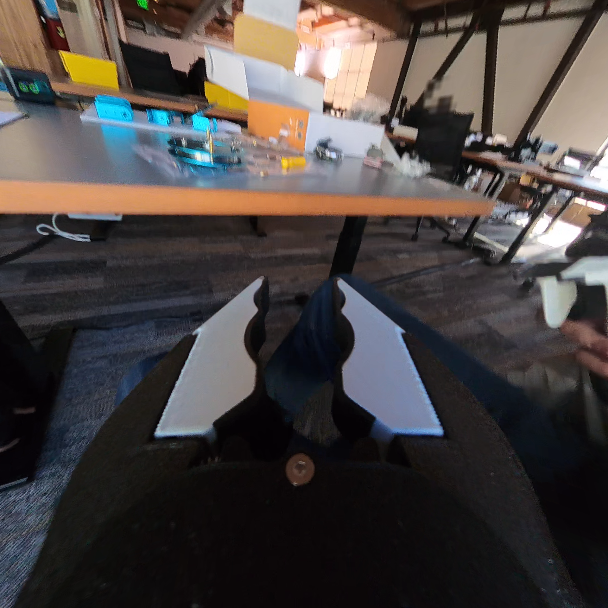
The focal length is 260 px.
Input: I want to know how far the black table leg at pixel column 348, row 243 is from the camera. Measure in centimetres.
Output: 82.3 cm
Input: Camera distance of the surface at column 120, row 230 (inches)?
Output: 67.1 in
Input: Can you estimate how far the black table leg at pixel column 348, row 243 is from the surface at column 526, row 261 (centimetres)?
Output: 299.3 cm
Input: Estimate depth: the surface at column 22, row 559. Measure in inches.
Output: 21.8 in
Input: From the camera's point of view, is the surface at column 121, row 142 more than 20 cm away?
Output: yep
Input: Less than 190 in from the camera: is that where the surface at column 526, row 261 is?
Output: yep
